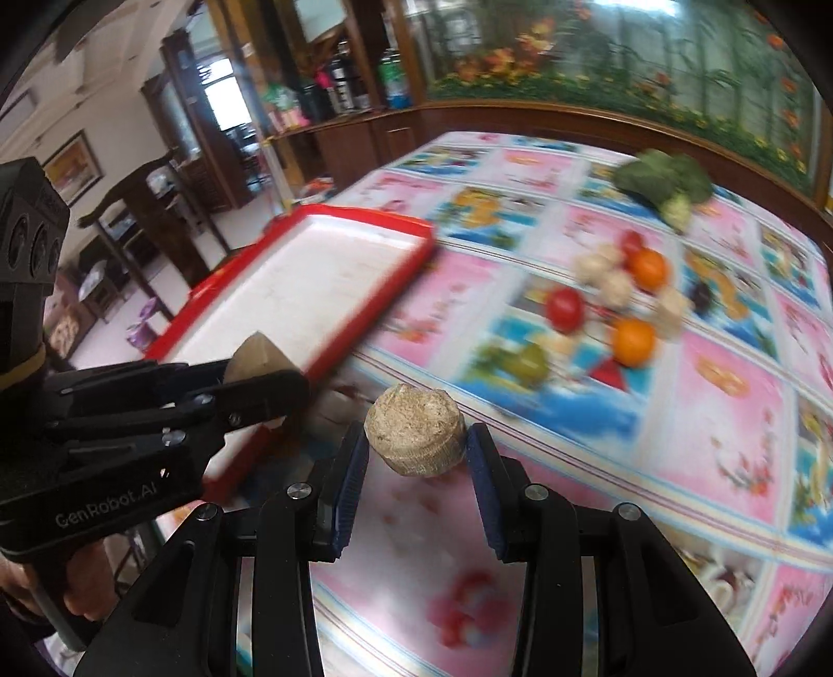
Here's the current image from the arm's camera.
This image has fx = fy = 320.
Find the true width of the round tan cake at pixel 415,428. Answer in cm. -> 3.9 cm.
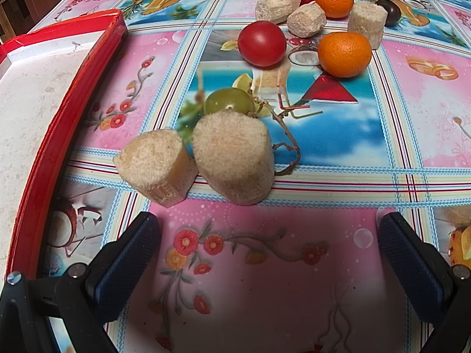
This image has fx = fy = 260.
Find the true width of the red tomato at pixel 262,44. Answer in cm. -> 3.0 cm.
